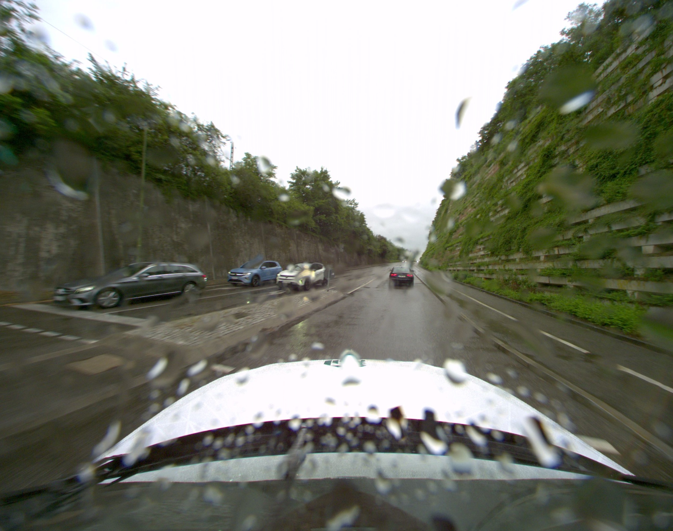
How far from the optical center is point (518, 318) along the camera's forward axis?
7089 millimetres

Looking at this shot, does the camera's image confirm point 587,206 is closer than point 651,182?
No

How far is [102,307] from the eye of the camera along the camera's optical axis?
26.5ft

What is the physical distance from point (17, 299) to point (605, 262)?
62.4 ft

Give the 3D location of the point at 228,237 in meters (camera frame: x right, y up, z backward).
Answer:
(-8.30, 1.96, -18.58)

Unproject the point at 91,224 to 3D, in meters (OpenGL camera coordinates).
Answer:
(-10.96, 1.71, -11.05)

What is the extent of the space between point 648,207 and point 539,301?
400 centimetres

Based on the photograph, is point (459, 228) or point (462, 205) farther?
point (462, 205)

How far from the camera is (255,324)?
18.3 feet

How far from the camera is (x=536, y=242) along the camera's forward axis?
38.6 feet

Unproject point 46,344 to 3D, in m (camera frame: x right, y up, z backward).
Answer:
(-5.17, -1.40, -4.42)

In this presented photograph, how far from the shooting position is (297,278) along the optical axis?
13.9 meters

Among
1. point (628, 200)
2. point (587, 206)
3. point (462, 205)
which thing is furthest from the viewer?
point (462, 205)

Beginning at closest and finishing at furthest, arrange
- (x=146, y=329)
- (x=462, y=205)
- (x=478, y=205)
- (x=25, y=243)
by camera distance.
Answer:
(x=146, y=329) → (x=25, y=243) → (x=478, y=205) → (x=462, y=205)

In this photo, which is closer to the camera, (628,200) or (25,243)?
(628,200)

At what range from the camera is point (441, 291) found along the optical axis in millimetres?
13305

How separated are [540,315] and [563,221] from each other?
208 inches

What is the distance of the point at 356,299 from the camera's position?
10.8 meters

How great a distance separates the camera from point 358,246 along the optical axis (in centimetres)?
5032

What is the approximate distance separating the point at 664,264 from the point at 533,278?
4.32 m

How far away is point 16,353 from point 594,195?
15977mm

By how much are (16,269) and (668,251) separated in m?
20.3

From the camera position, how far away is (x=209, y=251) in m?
16.6
